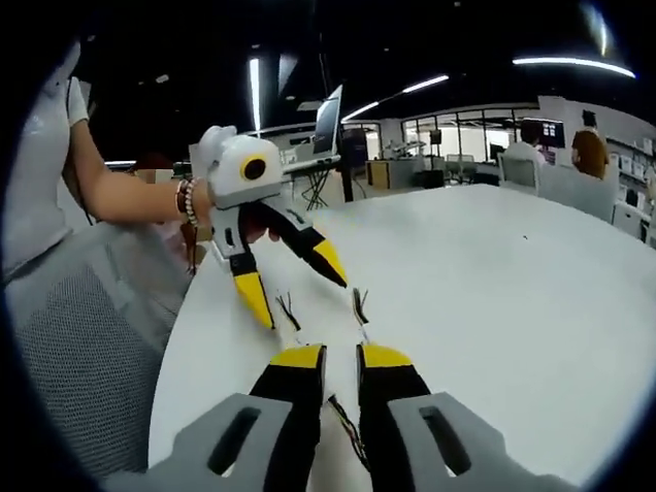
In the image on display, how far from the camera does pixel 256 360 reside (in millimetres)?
167

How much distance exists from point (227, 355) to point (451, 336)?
8.11 inches

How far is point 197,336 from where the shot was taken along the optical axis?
19.8 cm

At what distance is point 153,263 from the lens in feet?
0.920

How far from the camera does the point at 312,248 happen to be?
0.688ft

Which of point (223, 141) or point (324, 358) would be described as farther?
point (223, 141)

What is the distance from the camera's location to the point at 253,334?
199 millimetres

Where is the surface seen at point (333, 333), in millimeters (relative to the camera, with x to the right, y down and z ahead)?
(5, 81, 190)

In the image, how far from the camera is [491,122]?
12.434 feet

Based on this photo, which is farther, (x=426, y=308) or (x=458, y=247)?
(x=458, y=247)

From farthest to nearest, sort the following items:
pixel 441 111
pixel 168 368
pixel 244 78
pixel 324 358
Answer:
pixel 441 111 → pixel 244 78 → pixel 168 368 → pixel 324 358

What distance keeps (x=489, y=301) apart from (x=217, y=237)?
0.941ft

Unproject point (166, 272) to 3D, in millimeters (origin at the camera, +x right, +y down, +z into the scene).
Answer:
(-280, 44, 300)

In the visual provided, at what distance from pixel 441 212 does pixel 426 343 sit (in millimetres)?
419

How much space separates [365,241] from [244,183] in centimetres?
24.3

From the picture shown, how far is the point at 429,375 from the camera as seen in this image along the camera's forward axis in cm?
12.8

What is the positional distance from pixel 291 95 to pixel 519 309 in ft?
17.456

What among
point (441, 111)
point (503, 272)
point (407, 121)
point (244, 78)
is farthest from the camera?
point (407, 121)

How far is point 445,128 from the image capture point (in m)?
4.776

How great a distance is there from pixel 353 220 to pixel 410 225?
13.8 centimetres

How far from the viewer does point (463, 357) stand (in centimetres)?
13.3

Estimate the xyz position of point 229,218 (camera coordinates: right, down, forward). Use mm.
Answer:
(-100, -28, 204)

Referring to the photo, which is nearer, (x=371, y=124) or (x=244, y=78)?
(x=244, y=78)
